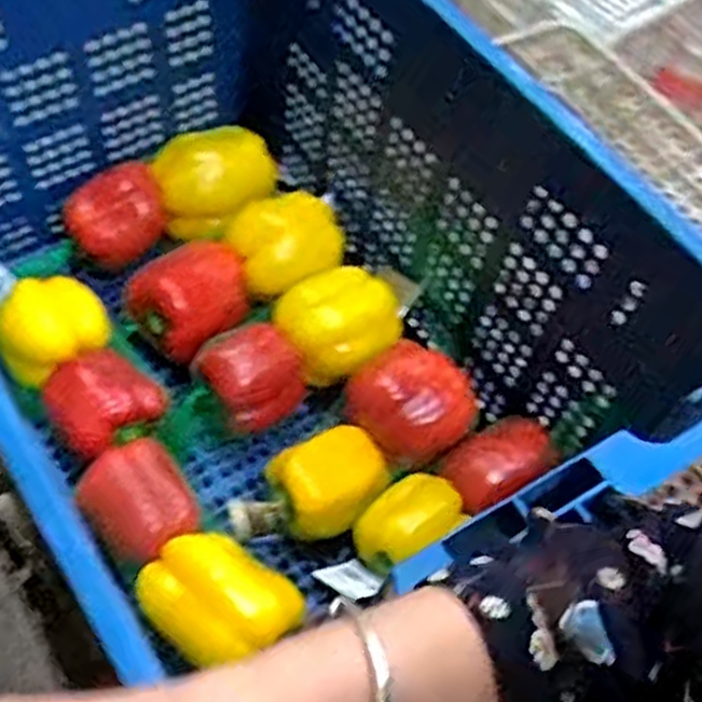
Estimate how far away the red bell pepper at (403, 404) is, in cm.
71.7
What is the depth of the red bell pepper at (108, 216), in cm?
79.7
